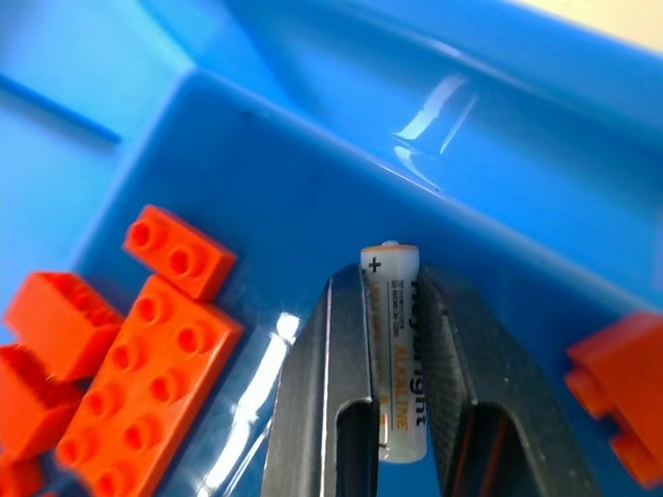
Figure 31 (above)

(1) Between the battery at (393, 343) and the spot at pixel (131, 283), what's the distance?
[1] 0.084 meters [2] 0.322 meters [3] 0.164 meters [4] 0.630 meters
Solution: [1] 0.084 meters
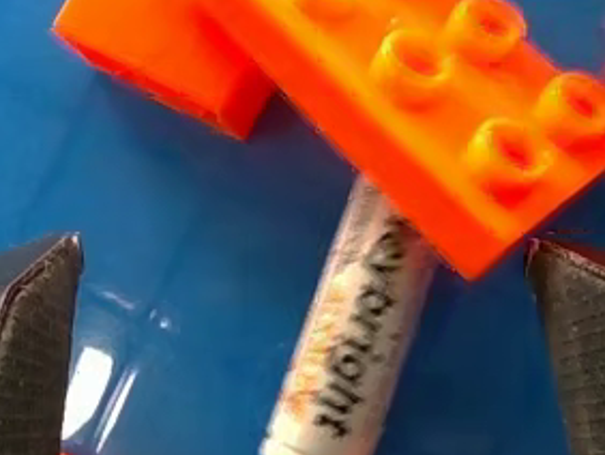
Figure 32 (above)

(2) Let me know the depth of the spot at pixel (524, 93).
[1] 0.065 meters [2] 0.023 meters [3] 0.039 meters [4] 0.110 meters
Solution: [4] 0.110 meters
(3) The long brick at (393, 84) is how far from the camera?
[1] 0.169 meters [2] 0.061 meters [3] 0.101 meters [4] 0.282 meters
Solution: [3] 0.101 meters
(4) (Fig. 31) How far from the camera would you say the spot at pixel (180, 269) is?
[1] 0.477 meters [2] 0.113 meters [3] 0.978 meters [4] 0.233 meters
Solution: [2] 0.113 meters
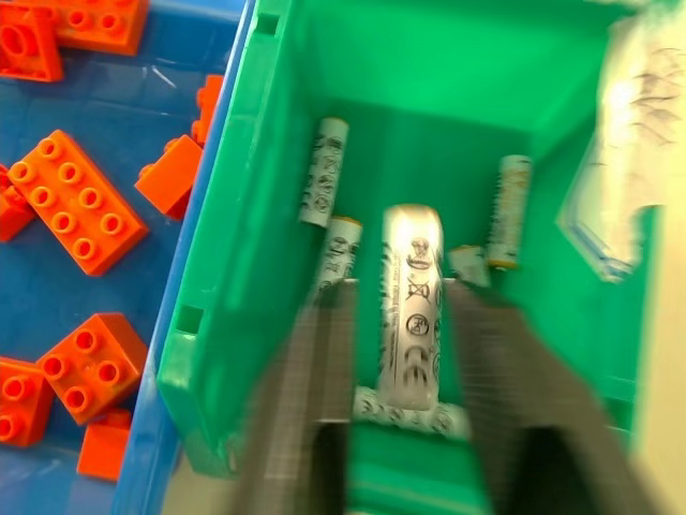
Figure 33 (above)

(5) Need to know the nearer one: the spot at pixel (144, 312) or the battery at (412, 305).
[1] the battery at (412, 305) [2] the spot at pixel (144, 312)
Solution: [1] the battery at (412, 305)
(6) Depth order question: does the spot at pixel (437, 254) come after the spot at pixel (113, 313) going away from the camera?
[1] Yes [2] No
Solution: [2] No
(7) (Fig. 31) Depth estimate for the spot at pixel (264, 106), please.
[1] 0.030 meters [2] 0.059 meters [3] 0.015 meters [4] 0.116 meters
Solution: [4] 0.116 meters
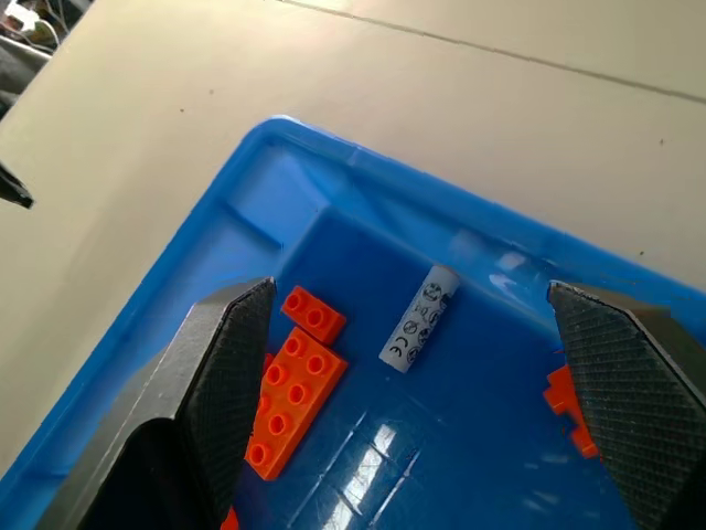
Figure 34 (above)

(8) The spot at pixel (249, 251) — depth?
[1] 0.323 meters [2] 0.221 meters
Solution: [2] 0.221 meters
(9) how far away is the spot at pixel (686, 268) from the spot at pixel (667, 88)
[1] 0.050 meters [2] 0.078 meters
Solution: [2] 0.078 meters
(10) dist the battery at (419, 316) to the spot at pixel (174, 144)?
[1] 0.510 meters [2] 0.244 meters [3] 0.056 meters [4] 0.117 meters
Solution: [2] 0.244 meters
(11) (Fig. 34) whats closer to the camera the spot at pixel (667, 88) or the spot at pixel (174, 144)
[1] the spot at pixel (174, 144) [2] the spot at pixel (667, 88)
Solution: [2] the spot at pixel (667, 88)
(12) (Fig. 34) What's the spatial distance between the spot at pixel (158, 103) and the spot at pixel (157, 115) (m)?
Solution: 0.013 meters
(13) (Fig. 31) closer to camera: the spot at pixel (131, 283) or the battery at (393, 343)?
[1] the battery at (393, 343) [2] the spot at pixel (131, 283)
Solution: [1] the battery at (393, 343)
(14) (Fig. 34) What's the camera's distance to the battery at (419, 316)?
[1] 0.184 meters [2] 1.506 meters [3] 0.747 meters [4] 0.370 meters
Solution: [1] 0.184 meters
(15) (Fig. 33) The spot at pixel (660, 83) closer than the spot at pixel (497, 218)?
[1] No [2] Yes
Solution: [2] Yes
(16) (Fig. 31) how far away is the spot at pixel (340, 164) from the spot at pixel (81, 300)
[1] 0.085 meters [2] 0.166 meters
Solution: [1] 0.085 meters
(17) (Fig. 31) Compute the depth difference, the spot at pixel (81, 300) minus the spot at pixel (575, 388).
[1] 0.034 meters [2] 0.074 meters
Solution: [1] 0.034 meters
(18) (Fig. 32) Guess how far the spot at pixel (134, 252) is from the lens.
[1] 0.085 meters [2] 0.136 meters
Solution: [2] 0.136 meters
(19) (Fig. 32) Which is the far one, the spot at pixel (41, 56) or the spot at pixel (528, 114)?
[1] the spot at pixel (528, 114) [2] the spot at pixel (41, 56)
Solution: [2] the spot at pixel (41, 56)
